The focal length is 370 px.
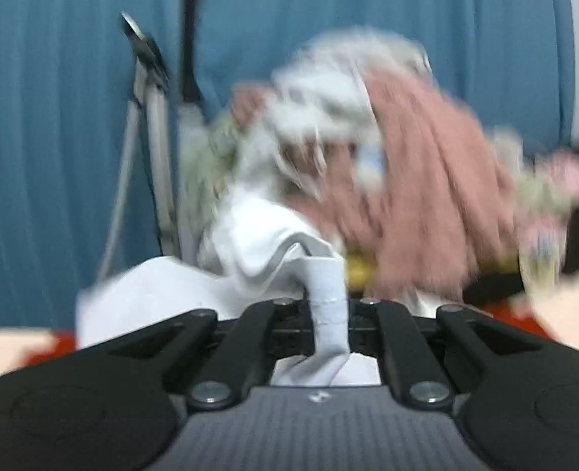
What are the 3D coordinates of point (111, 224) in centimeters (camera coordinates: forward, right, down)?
(120.0, -62.0, -2.7)

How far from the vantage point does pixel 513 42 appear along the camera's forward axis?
1219mm

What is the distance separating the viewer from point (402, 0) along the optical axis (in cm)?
113.2

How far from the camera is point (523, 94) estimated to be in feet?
4.266

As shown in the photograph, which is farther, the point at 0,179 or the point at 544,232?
the point at 0,179

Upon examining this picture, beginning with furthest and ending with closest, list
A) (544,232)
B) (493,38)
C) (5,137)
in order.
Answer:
(493,38) > (5,137) > (544,232)

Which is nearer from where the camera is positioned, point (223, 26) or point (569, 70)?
point (223, 26)

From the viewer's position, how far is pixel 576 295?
30.4 centimetres

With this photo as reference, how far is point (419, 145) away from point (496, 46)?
3.092ft

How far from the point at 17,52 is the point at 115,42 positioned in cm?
41.8

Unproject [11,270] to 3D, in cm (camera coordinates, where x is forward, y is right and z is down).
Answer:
(118.5, -111.4, 17.4)

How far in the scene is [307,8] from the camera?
1.104 metres

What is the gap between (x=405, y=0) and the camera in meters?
1.133

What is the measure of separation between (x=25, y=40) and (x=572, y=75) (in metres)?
2.356

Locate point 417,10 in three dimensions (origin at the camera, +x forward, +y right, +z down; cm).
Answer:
(114.8, 46.9, -83.1)

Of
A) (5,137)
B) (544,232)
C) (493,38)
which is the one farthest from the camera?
(493,38)

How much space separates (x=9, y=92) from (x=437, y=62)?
162.3cm

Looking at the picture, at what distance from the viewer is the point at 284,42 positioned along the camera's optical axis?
1132mm

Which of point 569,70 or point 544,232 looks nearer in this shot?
point 544,232

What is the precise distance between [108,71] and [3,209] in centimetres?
67.1

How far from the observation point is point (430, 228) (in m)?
0.720

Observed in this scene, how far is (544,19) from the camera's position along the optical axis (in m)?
1.194

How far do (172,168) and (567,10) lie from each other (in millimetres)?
1888
